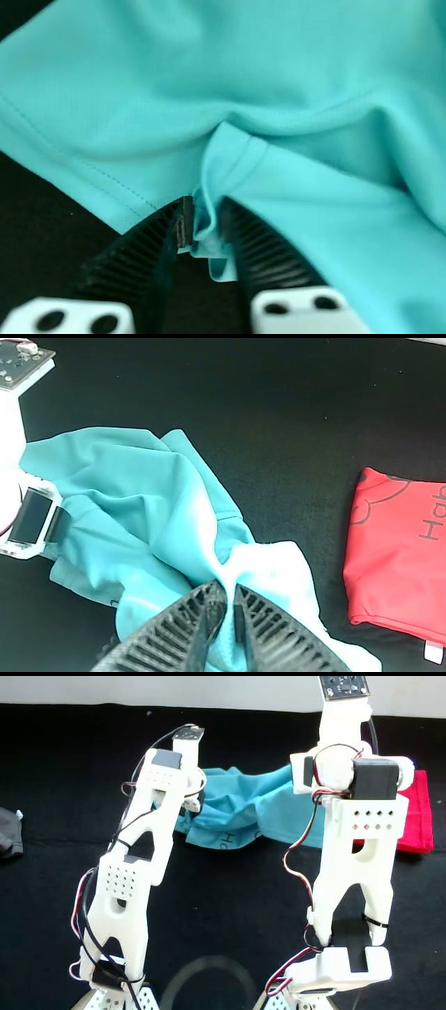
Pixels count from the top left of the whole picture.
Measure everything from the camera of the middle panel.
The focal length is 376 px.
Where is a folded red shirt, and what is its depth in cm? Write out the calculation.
Pixel: (430, 566)
Opposite edges: (424, 652), (430, 482)
Apparent size = sqrt((430 - 424)^2 + (652 - 482)^2) = 170 px
Real size ≈ 14.2 cm
Distance = focal length * real size / apparent size = 376 * 14.2 / 170 = 31.4 cm
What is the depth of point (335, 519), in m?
0.336
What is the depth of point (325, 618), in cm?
32.0
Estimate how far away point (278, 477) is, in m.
0.344
